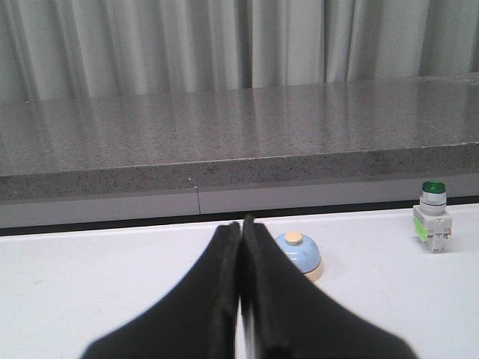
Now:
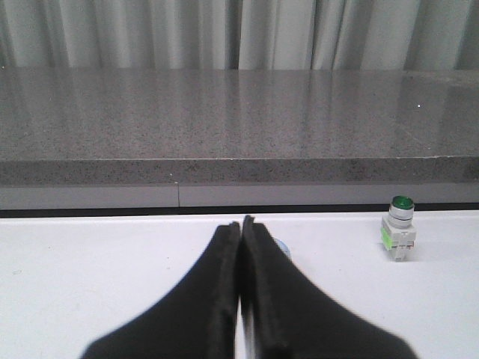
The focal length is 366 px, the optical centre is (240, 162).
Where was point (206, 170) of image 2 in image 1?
[225, 172]
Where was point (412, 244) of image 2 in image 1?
[449, 233]
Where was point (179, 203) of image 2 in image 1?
[200, 210]
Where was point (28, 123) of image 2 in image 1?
[49, 143]
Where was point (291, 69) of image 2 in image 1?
[305, 84]
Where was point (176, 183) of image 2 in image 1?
[195, 188]
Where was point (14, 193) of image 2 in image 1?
[36, 207]
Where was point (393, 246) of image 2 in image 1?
[428, 235]
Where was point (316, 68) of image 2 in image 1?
[329, 81]
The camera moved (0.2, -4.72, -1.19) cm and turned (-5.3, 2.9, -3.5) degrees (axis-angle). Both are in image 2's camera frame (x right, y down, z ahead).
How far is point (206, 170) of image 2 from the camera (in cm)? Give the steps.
In image 1: (225, 172)
Lens distortion: small
With the camera's turn undone = (225, 172) rotated by (5.3, -2.9, 3.5) degrees = (207, 137)
Shift in y = 137 − 170 = -33 px
Pixels from centre = 137 − 162 = -25 px
Depth = (focal length × move down − pixels from centre × move ahead) / shift = (366 × (-4.72) − (-25) × (-1.19)) / (-33) = (-1727.52 − 29.75) / (-33) = -1757.27 / (-33) = 53.3 cm
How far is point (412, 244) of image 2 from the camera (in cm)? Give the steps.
In image 1: (449, 233)
Lens distortion: small
With the camera's turn undone = (449, 233) rotated by (5.3, -2.9, 3.5) degrees = (419, 208)
Shift in y = 208 − 244 = -36 px
Pixels from centre = 208 − 162 = 46 px
Depth = (focal length × move down − pixels from centre × move ahead) / shift = (366 × (-4.72) − 46 × (-1.19)) / (-36) = (-1727.52 − (-54.74)) / (-36) = -1672.78 / (-36) = 46.5 cm
